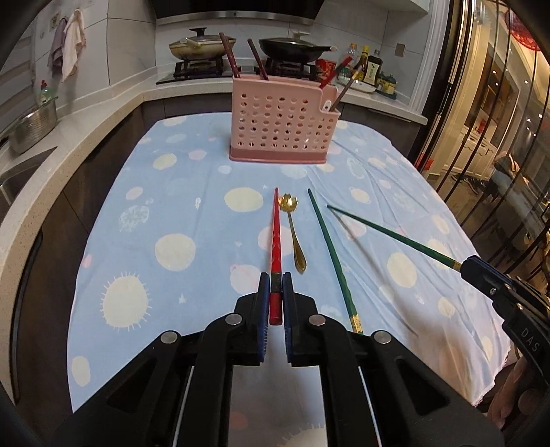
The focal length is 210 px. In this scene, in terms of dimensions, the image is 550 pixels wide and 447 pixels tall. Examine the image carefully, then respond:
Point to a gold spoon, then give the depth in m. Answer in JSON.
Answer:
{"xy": [294, 233], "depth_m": 0.261}

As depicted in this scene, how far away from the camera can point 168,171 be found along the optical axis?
31.6 cm

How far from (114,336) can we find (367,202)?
390 mm

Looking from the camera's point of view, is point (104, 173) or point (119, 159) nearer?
point (104, 173)

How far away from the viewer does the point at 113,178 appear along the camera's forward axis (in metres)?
0.454

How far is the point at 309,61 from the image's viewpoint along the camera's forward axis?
78.8 centimetres

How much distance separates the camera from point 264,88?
0.869 ft

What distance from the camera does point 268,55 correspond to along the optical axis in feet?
2.573

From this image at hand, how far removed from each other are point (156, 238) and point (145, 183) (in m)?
0.121

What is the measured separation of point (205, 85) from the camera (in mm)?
592

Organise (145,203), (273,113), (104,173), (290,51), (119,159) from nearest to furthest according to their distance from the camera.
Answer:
1. (145,203)
2. (273,113)
3. (104,173)
4. (119,159)
5. (290,51)

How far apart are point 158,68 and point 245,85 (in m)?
1.147

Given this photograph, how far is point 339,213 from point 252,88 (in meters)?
0.225

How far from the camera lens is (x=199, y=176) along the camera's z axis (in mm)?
312

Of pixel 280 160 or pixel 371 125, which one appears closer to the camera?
pixel 280 160

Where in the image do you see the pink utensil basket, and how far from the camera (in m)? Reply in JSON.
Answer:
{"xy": [280, 127], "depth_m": 0.318}

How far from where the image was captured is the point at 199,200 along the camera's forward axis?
0.917ft

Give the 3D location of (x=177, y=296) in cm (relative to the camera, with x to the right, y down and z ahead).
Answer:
(-9.8, 7.3, 18.7)

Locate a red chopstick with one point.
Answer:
[276,233]

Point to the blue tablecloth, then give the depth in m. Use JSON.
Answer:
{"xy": [172, 206], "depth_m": 0.264}

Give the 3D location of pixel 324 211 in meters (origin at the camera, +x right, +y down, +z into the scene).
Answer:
(0.070, -0.016, 0.296)
